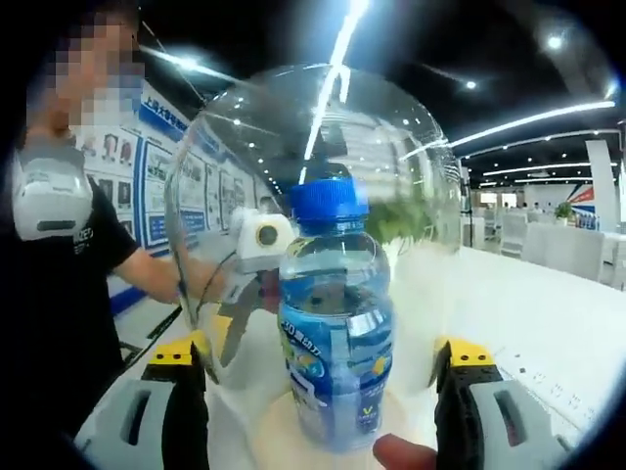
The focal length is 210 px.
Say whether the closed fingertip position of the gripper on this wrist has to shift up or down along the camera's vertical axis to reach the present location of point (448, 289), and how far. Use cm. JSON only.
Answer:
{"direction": "down", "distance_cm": 7.5}

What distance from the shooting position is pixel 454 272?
1.929ft

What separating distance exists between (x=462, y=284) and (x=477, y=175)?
5.19 m

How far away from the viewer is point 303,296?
0.09 m

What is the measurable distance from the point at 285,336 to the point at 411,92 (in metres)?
3.41

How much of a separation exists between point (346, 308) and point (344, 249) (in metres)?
0.03

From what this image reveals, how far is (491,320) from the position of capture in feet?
0.92

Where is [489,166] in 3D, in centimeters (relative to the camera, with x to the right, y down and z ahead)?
(401.3, -176.5, 348.9)

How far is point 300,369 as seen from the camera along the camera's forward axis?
9.3 centimetres

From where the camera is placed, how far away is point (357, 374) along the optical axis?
88 millimetres

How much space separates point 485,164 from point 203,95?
580.9 centimetres

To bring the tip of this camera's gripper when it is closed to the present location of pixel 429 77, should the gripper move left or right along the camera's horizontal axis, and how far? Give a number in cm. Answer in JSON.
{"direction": "right", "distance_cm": 145.6}

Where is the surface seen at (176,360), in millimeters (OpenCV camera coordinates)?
(-64, 53, 63)

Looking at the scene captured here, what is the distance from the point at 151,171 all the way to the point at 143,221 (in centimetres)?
53.6

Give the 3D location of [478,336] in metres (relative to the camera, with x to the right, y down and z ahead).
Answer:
(0.269, 0.163, 0.249)

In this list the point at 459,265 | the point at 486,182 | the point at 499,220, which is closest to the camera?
the point at 459,265

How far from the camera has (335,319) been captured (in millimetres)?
87

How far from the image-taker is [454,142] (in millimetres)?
3307

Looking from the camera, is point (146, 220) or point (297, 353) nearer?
point (297, 353)

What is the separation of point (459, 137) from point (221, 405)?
468.0 cm

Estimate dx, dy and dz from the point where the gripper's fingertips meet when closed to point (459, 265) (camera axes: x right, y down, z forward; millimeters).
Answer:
(506, 38, 522)

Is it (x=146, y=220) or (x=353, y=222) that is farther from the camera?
(x=146, y=220)

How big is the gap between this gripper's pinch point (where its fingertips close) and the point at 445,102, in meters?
3.63

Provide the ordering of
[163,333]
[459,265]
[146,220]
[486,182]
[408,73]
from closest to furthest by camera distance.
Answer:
[163,333]
[459,265]
[146,220]
[408,73]
[486,182]

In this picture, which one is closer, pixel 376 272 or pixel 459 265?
pixel 376 272

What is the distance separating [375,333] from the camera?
0.09 metres

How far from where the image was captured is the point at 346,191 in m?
0.10
